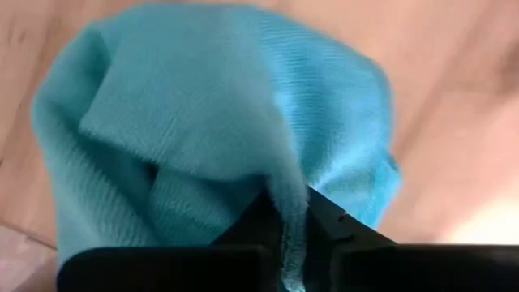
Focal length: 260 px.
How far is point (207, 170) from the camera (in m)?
0.106
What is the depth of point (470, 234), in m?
0.149
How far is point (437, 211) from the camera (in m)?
0.146
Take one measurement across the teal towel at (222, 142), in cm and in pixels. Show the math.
Real span: about 17.1 cm
Edges: (31, 121), (394, 162)
Apparent span = sqrt((394 - 31)^2 + (162 - 121)^2) = 365 px
